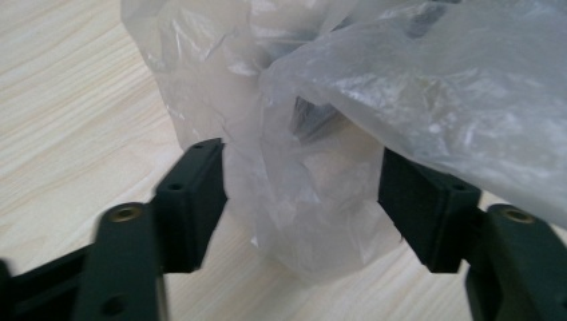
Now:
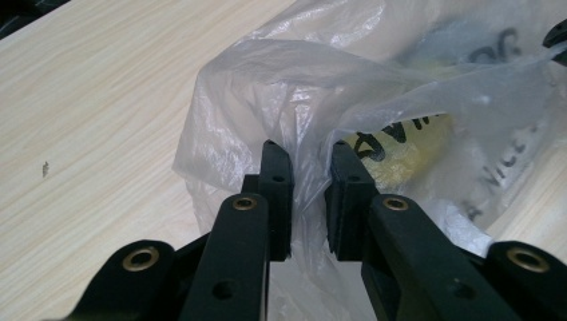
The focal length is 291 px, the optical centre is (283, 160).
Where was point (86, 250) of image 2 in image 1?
[25, 172]
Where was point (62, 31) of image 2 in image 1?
out of view
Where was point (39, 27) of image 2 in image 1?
out of view
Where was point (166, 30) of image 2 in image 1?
out of view
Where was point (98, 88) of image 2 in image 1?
out of view
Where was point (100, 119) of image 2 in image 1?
[41, 25]
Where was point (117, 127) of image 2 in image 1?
[63, 35]
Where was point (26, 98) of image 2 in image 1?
out of view
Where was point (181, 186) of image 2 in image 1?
[146, 103]
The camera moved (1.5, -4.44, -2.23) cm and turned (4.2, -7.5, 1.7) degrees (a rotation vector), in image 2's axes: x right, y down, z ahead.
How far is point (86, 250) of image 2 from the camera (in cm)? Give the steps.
In image 1: (25, 172)
Lens distortion: small
Without the rotation = (25, 172) rotated by (-4.2, 7.5, -1.7) degrees = (86, 198)
Disparity in y = 198 - 250 = -52 px
Pixels from centre = 198 - 160 = 38 px
Depth = (focal length · move down - pixels from centre · move ahead) / disparity = (291 · (-4.44) - 38 · (-2.23)) / (-52) = (-1292.04 - (-84.74)) / (-52) = -1207.3 / (-52) = 23.2 cm
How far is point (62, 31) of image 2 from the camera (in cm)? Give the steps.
In image 1: out of view, so can't triangulate
Depth by eye ≈ 34.3 cm
